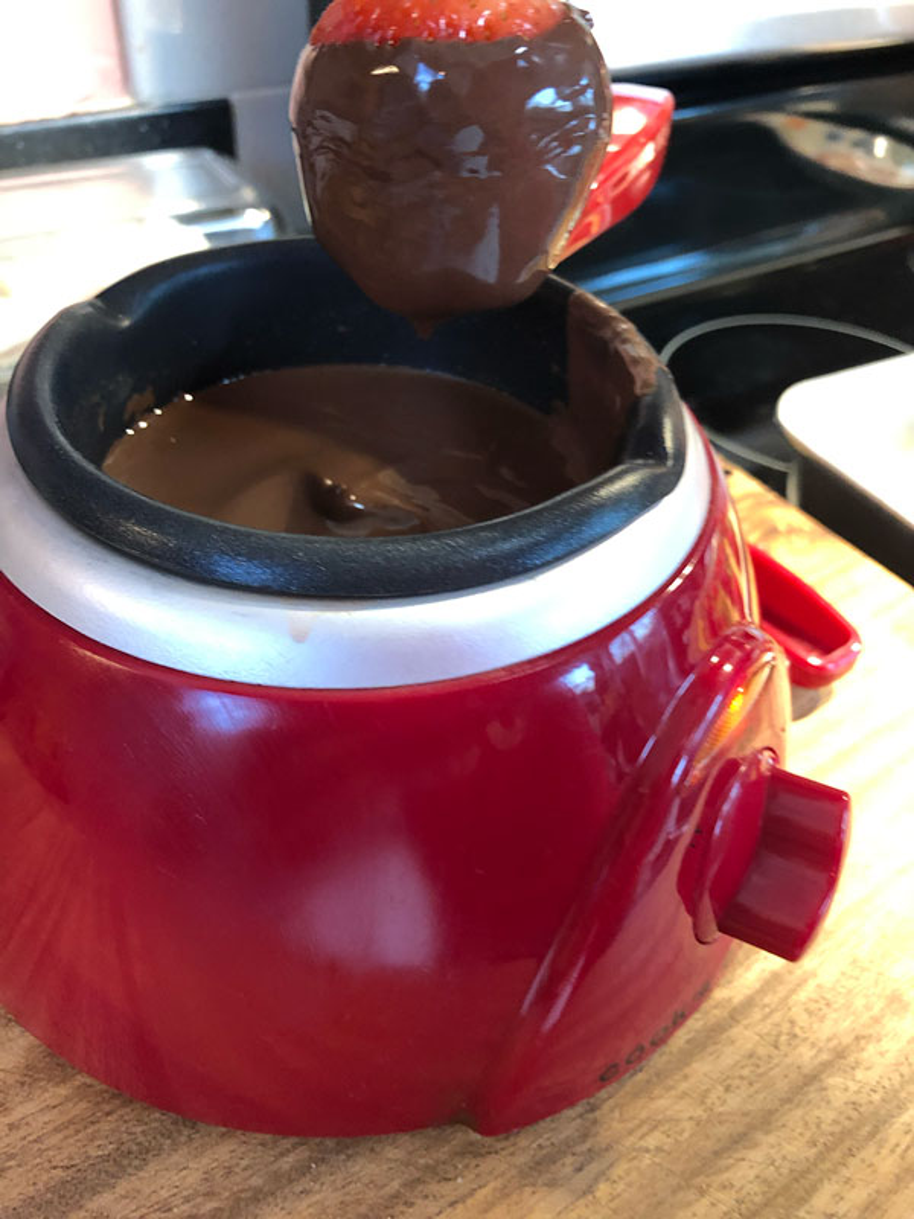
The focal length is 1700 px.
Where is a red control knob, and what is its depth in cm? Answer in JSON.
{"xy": [788, 866], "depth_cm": 26.1}
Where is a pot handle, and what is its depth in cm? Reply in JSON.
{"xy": [626, 160], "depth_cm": 33.2}
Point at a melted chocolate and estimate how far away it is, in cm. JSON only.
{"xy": [349, 451], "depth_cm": 31.0}
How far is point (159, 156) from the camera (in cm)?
41.4
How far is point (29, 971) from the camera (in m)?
0.264
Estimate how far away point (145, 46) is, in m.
0.404
